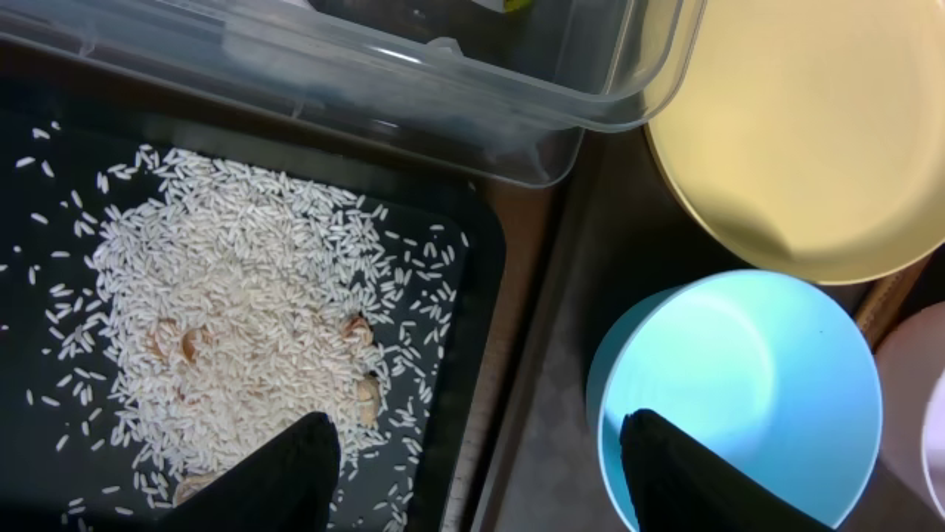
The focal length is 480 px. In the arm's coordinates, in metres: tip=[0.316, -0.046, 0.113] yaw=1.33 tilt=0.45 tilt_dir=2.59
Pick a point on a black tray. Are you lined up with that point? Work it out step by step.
Black tray: at (428, 368)
Going straight down, the gripper lands at: (434, 336)
Offset right in the picture ≈ -0.003 m
Offset up in the picture ≈ -0.014 m
Picture right, in the arm's axes = (cos(yaw), sin(yaw)) = (cos(1.33), sin(1.33)) = (0.238, 0.971)
Picture up, in the arm's axes = (-sin(yaw), cos(yaw)) = (-0.971, 0.238)
Move = offset right * picture right + offset up * picture up = -0.003 * (0.238, 0.971) + (-0.014) * (-0.971, 0.238) = (0.013, -0.006) m
New position = tip + move = (0.316, -0.046) + (0.013, -0.006) = (0.329, -0.052) m
Length of the move = sqrt(0.013^2 + (-0.006)^2) = 0.014 m
Lined up (within 0.02 m)? 0.014 < 0.02, so yes
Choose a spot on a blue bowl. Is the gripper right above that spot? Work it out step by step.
Blue bowl: at (739, 399)
Going straight down, the gripper lands at: (434, 336)
Offset right in the picture ≈ 0.146 m
Offset up in the picture ≈ -0.032 m
Picture right, in the arm's axes = (cos(yaw), sin(yaw)) = (cos(1.33), sin(1.33)) = (0.238, 0.971)
Picture up, in the arm's axes = (-sin(yaw), cos(yaw)) = (-0.971, 0.238)
Move = offset right * picture right + offset up * picture up = 0.146 * (0.238, 0.971) + (-0.032) * (-0.971, 0.238) = (0.066, 0.134) m
New position = tip + move = (0.316, -0.046) + (0.066, 0.134) = (0.382, 0.088) m
Length of the move = sqrt(0.066^2 + 0.134^2) = 0.149 m
Lined up (within 0.02 m)? 0.149 >= 0.02, so no
